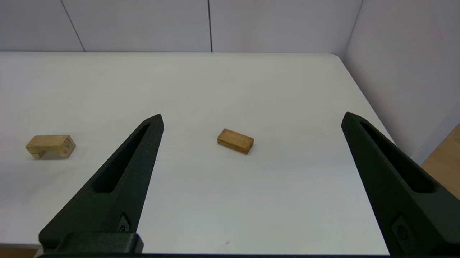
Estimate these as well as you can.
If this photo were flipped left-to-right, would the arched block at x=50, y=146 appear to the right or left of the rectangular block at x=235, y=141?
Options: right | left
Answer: right
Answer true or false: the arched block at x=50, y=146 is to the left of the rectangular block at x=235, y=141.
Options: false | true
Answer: true
